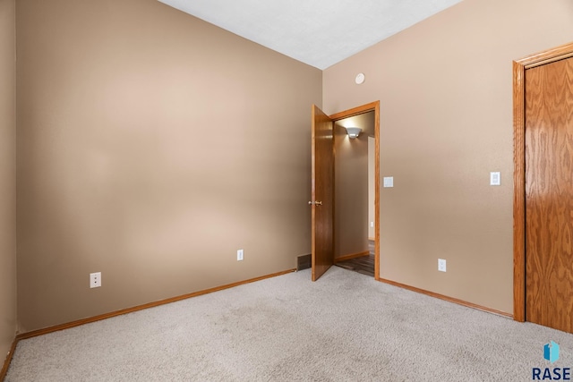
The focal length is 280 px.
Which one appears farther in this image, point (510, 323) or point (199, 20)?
point (199, 20)

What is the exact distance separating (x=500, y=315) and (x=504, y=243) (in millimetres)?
568

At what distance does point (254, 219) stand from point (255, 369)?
1708 millimetres

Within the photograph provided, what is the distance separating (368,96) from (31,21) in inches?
119

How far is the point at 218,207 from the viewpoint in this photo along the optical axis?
111 inches

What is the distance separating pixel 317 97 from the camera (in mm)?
3768

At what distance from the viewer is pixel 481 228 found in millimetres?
2326

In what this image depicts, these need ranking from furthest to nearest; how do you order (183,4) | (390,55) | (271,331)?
(390,55) > (183,4) > (271,331)

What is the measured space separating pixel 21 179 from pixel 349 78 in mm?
3313

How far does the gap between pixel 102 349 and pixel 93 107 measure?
1723mm

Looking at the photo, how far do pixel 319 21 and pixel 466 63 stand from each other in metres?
1.41

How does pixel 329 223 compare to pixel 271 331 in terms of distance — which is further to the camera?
pixel 329 223

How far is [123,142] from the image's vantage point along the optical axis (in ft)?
7.39

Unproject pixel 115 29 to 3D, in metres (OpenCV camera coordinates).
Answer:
(-1.39, -1.31, 2.23)

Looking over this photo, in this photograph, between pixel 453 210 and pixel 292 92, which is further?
pixel 292 92

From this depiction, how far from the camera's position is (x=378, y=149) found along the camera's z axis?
312 centimetres

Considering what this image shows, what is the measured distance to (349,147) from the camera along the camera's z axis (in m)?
4.13

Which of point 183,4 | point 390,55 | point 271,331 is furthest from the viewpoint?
point 390,55

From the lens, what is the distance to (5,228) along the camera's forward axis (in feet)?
5.35

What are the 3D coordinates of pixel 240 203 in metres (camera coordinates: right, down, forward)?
(-0.50, 0.14, 2.98)

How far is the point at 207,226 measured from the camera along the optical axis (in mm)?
2734

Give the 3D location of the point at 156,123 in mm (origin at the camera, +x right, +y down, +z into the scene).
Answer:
(-1146, -591, 2420)

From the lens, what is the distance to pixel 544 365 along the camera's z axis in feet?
5.09
